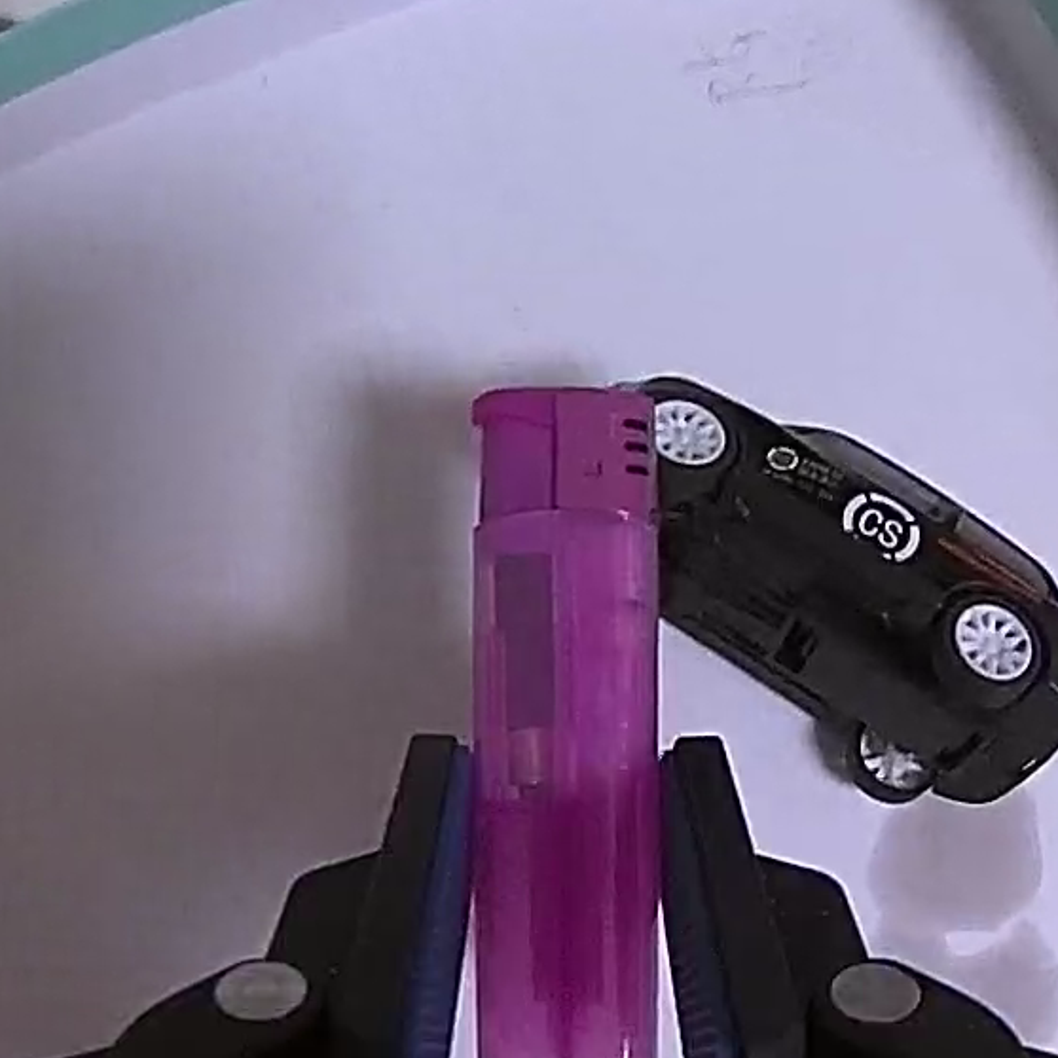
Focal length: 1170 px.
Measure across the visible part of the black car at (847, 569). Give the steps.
Actual size ≈ 3.3 cm
Edges: (754, 677), (924, 481)
Size in the image = √((924 - 754)² + (677 - 481)²) = 259 px
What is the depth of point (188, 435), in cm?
18.1
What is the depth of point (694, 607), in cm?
14.5
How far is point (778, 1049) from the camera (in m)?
0.075
